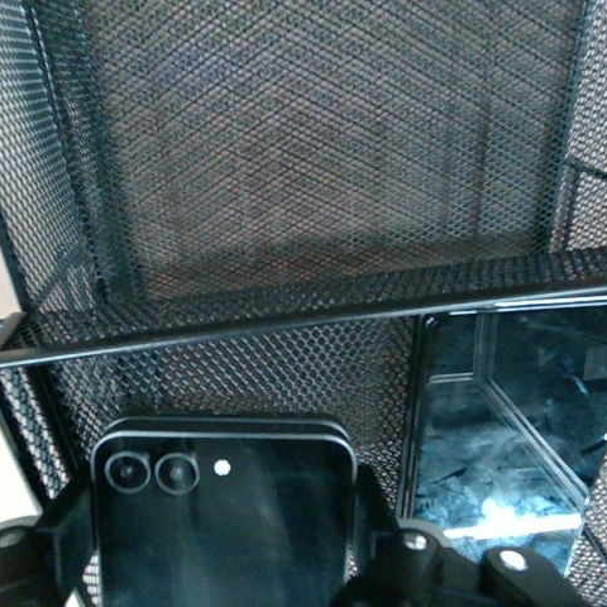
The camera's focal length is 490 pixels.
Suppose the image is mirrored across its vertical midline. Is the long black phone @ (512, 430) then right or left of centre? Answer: left
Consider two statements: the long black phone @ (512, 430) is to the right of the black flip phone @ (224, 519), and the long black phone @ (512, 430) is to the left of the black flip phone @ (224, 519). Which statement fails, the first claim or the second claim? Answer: the second claim
